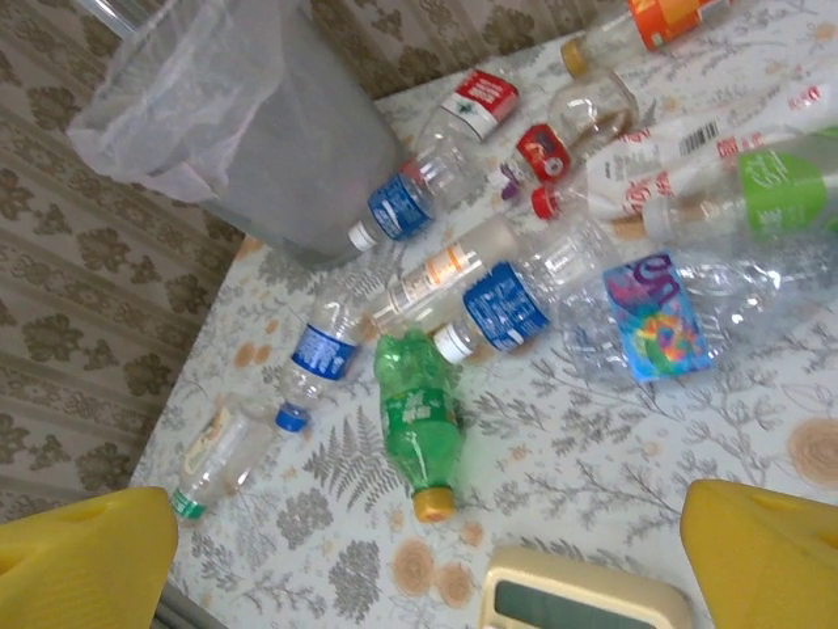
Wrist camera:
Suppose the picture is drawn on a screen starting at its bottom row. Which shows up first, the green bottle @ [423, 439] or the yellow calculator?
=> The yellow calculator
If a tool sits on the right side of the yellow calculator in the camera's view and pushes it sideways, will the yellow calculator move away from the gripper?
=> No
